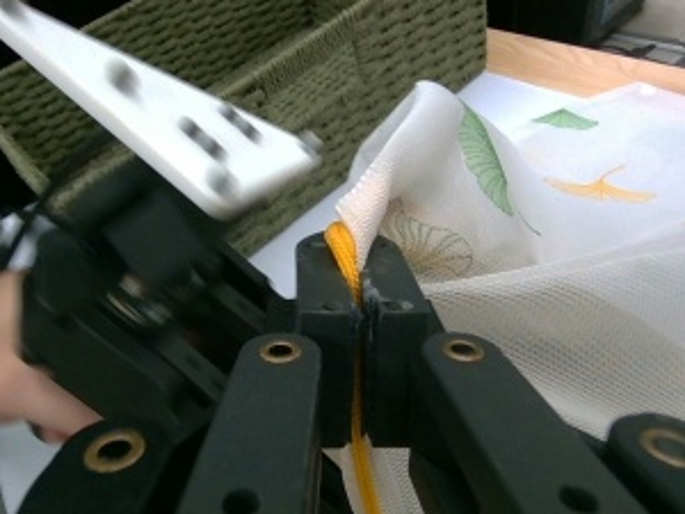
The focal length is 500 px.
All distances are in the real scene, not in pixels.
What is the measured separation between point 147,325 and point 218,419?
0.313 feet

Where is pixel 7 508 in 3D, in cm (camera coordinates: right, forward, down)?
(-19.6, 27.8, 14.8)

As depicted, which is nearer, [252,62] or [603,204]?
[603,204]

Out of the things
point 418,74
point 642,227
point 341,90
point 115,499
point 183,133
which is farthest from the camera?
point 418,74

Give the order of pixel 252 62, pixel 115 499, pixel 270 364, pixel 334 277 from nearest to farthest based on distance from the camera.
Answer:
pixel 115 499
pixel 270 364
pixel 334 277
pixel 252 62

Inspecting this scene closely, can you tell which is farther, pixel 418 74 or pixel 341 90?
pixel 418 74

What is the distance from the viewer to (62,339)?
135mm

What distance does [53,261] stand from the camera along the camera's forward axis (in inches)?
5.41

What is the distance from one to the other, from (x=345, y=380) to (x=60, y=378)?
0.341 feet

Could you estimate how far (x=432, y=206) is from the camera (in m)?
0.17

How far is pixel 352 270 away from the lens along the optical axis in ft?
0.31

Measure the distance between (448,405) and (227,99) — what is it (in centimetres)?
27.4

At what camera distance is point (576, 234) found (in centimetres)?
30.1

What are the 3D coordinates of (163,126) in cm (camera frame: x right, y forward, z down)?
(-4.4, 11.8, -3.2)

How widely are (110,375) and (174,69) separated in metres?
0.46

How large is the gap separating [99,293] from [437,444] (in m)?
0.11

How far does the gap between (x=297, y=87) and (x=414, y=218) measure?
0.20 metres

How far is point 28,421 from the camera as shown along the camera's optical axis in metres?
0.16

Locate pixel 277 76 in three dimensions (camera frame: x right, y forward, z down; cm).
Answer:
(-4.2, 31.5, -11.5)

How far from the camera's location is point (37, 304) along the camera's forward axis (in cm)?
13.1

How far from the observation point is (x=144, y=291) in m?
0.14

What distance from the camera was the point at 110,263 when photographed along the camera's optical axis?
0.14 meters

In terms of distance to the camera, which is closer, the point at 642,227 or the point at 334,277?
the point at 334,277
